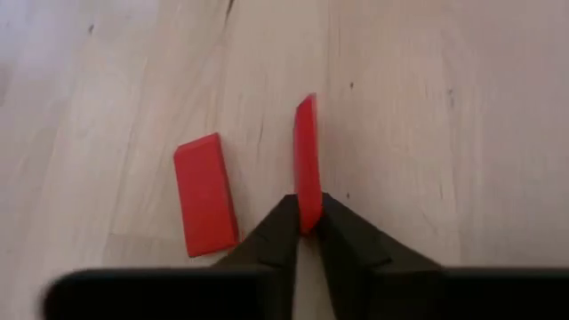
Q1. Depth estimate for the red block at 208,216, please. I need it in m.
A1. 0.101 metres

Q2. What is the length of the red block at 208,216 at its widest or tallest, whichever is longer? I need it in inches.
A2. 1.7 inches

